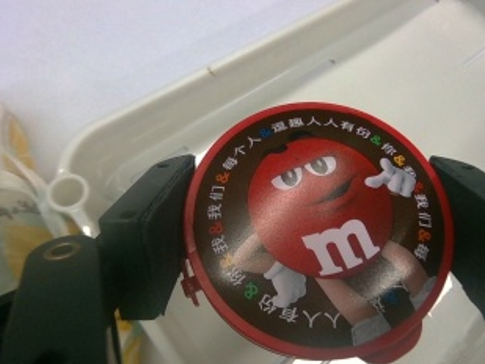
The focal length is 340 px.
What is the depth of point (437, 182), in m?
0.089
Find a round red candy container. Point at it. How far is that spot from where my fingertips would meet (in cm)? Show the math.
Where the fingertips would meet: at (317, 194), depth ≈ 11.2 cm
Round red candy container: at (316, 228), depth ≈ 8.1 cm
Ahead = object depth − fingertip depth = 8.1 − 11.2 = -3.1 cm
Right of the fingertips ≈ -0.3 cm
Down from the fingertips ≈ 0.7 cm
Total distance = √(ahead² + right² + down²) = √((-3.1)² + (-0.3)² + 0.7²) = 3.2 cm
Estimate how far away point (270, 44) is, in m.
0.189
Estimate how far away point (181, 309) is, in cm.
16.5
